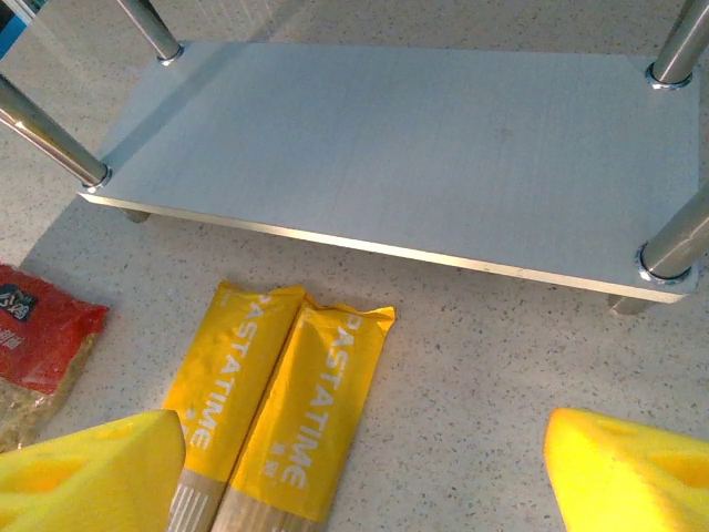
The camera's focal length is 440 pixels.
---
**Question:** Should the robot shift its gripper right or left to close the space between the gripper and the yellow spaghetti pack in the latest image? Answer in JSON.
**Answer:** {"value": "left"}

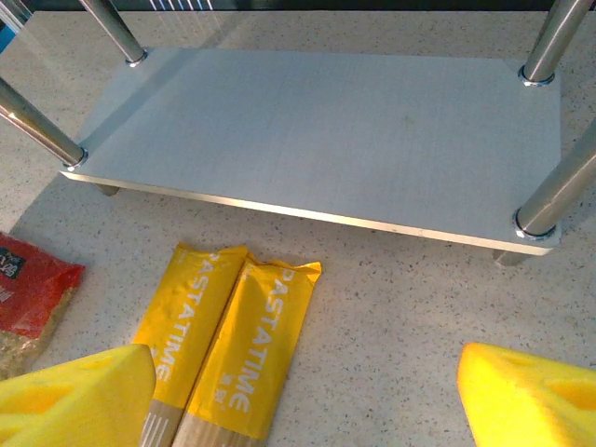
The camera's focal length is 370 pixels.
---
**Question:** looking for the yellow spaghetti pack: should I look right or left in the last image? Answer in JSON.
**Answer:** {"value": "left"}

